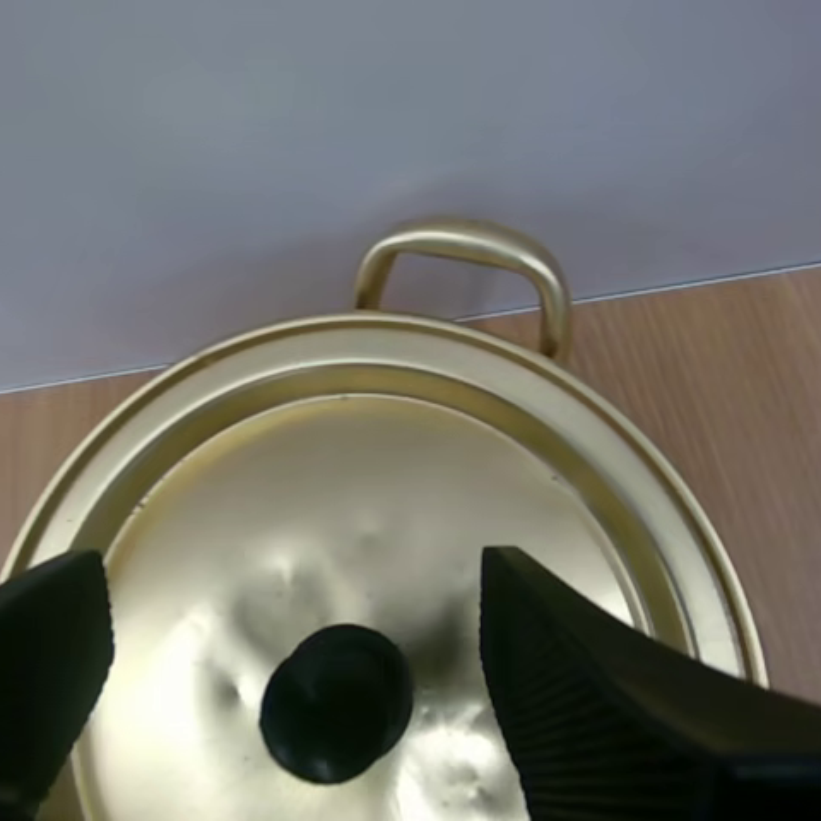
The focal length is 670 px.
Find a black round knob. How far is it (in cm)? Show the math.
Location: (337, 700)
Edges: (279, 763), (395, 647)
Apparent size = √((395 − 279)² + (763 − 647)²) = 164 px
Physical size ≈ 3.0 cm
Depth = focal length × physical size ÷ apparent size = 670 × 3.0 ÷ 164 = 12.3 cm
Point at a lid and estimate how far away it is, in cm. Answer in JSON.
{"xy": [317, 474], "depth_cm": 16.1}
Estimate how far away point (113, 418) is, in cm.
16.5
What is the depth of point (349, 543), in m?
0.15
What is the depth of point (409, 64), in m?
0.12
